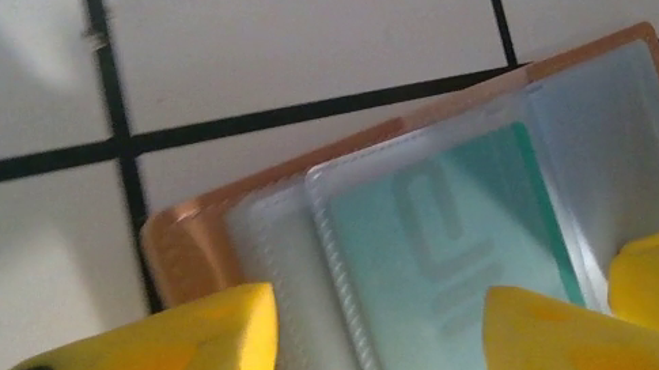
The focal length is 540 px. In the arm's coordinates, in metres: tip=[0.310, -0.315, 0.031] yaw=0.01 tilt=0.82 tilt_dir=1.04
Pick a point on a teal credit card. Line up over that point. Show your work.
Teal credit card: pixel (474, 229)
Going straight down, the gripper lands at: (345, 304)
Gap right in the picture ≈ 0.031 m
Gap up in the picture ≈ 0.015 m
Picture right, in the arm's axes = (cos(yaw), sin(yaw)) = (cos(0.01), sin(0.01)) = (1.000, 0.010)
Picture up, in the arm's axes = (-sin(yaw), cos(yaw)) = (-0.010, 1.000)
Move = gap right * picture right + gap up * picture up = 0.031 * (1.000, 0.010) + 0.015 * (-0.010, 1.000) = (0.031, 0.015) m
Target = tip + move = (0.310, -0.315) + (0.031, 0.015) = (0.341, -0.300) m
Length of the move = sqrt(0.031^2 + 0.015^2) = 0.034 m
Already lined up (within 0.02 m)? 0.034 >= 0.02, so no
